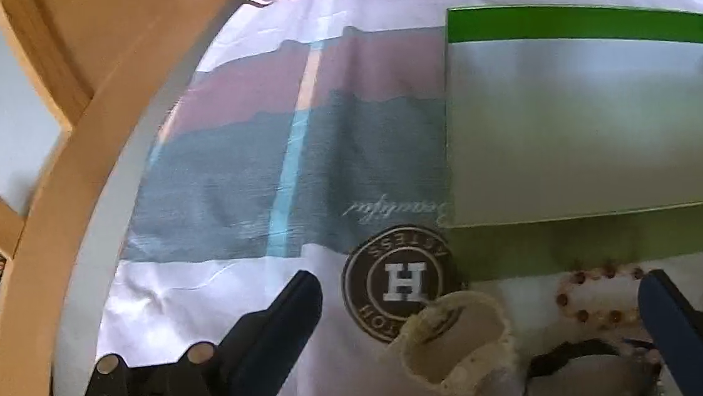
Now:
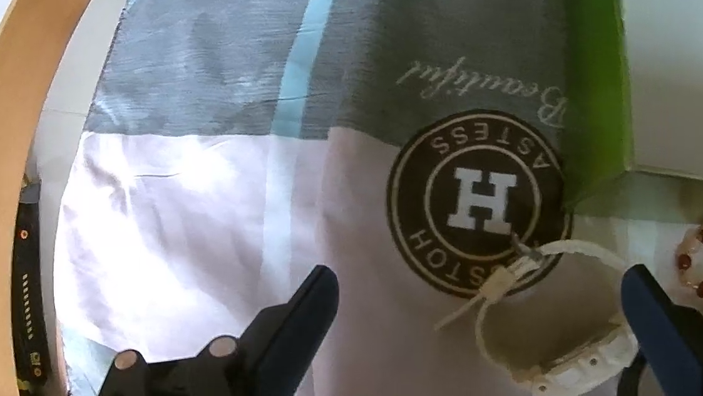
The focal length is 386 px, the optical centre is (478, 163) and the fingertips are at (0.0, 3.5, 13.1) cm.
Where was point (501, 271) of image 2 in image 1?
[412, 317]
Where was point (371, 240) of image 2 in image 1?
[334, 312]
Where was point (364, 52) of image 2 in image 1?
[319, 198]
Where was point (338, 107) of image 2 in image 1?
[307, 233]
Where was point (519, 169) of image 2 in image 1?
[426, 258]
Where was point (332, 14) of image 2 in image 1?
[298, 176]
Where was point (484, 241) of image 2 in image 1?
[408, 307]
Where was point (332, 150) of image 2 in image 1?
[304, 259]
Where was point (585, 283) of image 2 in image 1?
[484, 327]
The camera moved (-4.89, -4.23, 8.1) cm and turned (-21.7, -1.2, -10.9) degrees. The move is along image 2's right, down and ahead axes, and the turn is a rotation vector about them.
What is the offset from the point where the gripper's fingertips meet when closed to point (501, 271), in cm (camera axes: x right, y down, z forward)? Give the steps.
Match in image 1: (412, 317)
Lens distortion: too large to triangulate
Depth: about 13.9 cm
Right of the camera = (x - centre x) * depth / focal length = (501 - 478) * 13.9 / 386 = 0.8 cm
Down from the camera = (y - centre y) * depth / focal length = (271 - 163) * 13.9 / 386 = 3.9 cm
Offset = (right, down, depth) - fingertips = (0.8, 3.9, 13.9) - (0.0, 3.5, 13.1) = (0.8, 0.4, 0.8) cm
Between the fingers? maybe
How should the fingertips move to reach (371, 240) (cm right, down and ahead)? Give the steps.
Match in image 1: (334, 312)
Lens distortion: too large to triangulate
Depth: about 15.0 cm
Right of the camera: about -4.3 cm
Down from the camera: about 3.1 cm
Offset = (right, down, depth) - fingertips = (-4.3, 3.1, 15.0) - (0.0, 3.5, 13.1) = (-4.3, -0.4, 1.9) cm
Between the fingers? no
